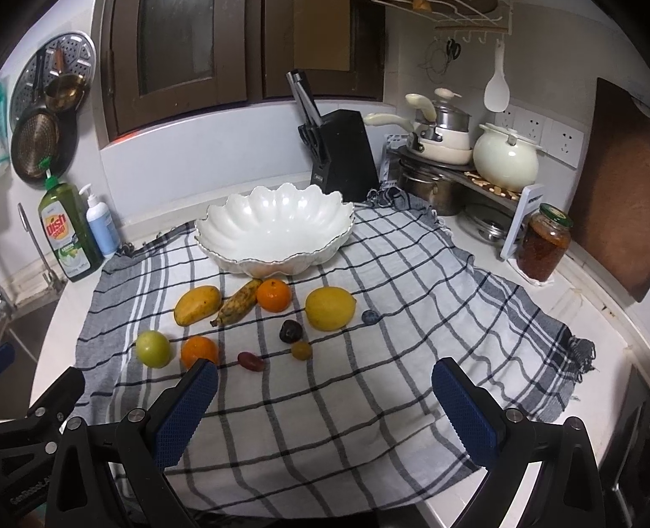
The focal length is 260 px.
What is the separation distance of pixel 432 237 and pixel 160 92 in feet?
2.280

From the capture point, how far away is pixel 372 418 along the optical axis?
0.231 m

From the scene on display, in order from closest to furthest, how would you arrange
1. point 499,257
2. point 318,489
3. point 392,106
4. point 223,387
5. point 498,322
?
point 318,489, point 223,387, point 498,322, point 499,257, point 392,106

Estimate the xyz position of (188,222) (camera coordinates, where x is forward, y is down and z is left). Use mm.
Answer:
(526, -98, 306)

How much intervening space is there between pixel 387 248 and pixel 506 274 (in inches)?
10.10

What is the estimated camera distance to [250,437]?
21.2 cm

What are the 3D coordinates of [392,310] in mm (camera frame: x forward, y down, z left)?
(357, 65, -96)

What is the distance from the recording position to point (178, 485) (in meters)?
0.155

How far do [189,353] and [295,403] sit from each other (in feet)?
0.433

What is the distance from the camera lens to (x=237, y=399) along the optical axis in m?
0.246

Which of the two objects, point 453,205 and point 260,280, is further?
point 453,205

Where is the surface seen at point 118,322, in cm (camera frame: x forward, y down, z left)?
(32.1, 8.8, 33.9)

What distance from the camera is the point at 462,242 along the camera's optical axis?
517mm

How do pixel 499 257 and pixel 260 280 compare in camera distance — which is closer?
pixel 260 280

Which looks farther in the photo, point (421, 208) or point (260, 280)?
point (421, 208)

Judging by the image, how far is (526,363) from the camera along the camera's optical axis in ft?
0.861

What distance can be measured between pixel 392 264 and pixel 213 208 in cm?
35.8

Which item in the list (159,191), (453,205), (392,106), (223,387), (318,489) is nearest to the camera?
(318,489)

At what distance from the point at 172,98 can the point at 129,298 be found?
0.453 metres

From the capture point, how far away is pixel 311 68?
55.7 cm

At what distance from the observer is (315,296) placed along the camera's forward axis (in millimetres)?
315

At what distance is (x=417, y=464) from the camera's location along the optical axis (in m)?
0.185

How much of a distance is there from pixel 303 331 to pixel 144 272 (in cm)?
35.3
